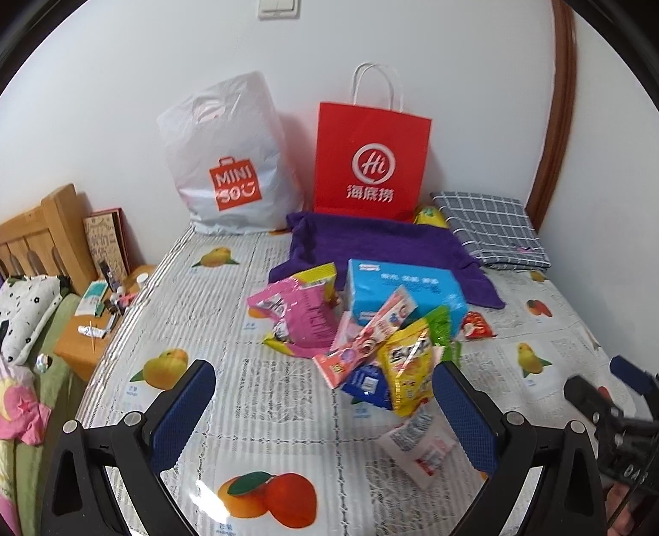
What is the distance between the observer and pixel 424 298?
0.300m

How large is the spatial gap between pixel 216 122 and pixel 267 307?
1.070 feet

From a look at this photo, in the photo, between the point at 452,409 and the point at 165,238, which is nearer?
the point at 452,409

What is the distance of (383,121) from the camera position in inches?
17.28

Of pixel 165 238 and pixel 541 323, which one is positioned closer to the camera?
pixel 541 323

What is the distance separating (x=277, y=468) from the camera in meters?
0.173

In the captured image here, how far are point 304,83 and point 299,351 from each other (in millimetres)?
532

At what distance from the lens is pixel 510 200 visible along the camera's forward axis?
627 mm

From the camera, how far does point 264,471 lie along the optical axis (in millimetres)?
168

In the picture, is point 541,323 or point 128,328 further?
point 541,323

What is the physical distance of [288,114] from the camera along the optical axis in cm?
50.8

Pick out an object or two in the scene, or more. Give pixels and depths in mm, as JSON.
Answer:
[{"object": "yellow packet", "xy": [408, 371], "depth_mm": 217}, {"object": "red paper bag", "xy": [371, 162], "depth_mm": 486}, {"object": "white sachet", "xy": [418, 444], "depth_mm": 184}, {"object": "long pink-and-red packet", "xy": [367, 337], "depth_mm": 248}, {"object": "white bag", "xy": [231, 158], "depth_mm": 421}, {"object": "fruit-printed cover", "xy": [210, 299], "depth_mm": 348}]

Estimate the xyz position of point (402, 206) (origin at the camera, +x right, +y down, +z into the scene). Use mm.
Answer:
(158, -135, 541)

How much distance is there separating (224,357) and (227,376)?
2.6 cm

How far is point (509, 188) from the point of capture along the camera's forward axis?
24.87 inches

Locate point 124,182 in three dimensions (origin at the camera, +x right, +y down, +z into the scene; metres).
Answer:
(-0.571, -0.253, 0.541)

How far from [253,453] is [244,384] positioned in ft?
0.259

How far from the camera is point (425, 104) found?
1.659 ft
